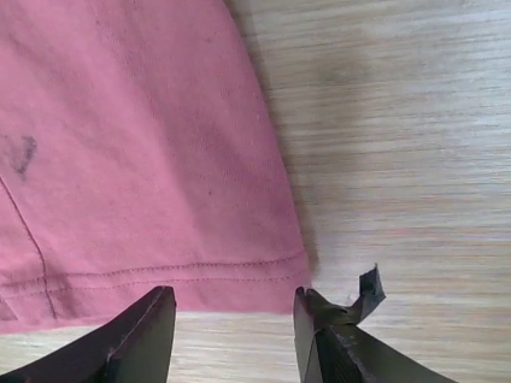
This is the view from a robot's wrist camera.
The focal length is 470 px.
### Should the end effector go left or right so it's aligned with the pink cloth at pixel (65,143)?
Left.

### How far past the fingertips, in the pointing direction, is the pink cloth?
0.05 m.

